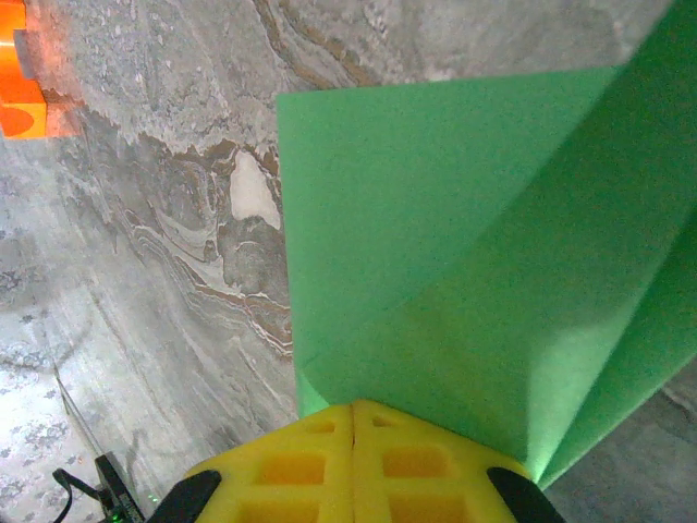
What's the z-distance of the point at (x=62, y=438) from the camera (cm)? 61.6
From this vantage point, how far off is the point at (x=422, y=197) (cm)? 6.6
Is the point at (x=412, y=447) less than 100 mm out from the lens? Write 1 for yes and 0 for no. 1
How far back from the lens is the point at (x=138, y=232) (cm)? 17.2
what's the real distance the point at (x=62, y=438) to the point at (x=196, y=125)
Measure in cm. 69.5
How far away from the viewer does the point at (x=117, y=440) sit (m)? 0.359
